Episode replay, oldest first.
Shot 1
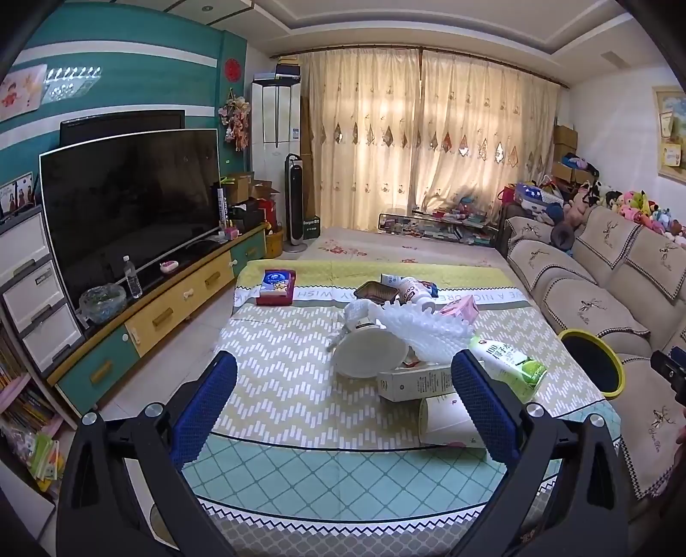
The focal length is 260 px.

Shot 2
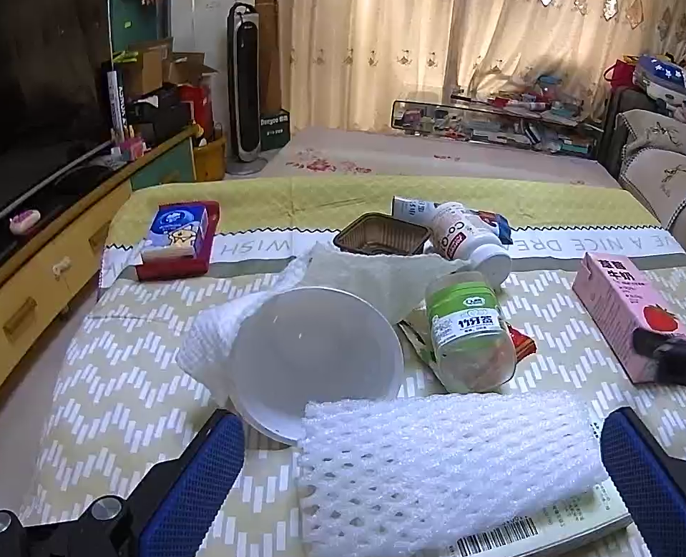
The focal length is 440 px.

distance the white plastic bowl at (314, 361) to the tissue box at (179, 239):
0.21 m.
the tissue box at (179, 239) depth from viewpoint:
0.37 m.
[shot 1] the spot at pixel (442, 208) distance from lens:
2.69 m.
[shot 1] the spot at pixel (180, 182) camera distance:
1.51 m.
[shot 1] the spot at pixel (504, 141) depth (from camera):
2.15 m.
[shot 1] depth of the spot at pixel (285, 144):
2.36 m.
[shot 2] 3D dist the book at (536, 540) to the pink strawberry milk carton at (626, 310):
0.19 m.
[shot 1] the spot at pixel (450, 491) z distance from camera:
0.19 m.
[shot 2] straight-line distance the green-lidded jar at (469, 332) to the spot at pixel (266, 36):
2.72 m.
